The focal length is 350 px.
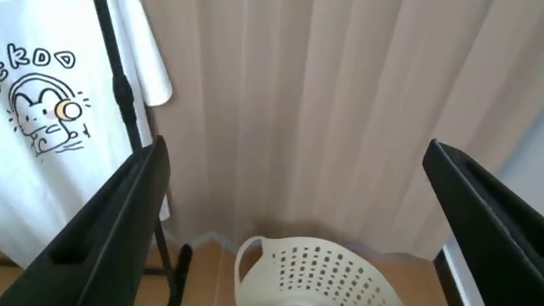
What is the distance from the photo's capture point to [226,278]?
1.18 metres

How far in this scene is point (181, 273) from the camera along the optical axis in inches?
46.25

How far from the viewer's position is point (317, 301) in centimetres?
106.2

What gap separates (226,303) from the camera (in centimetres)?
110.9

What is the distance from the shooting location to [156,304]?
1091 mm
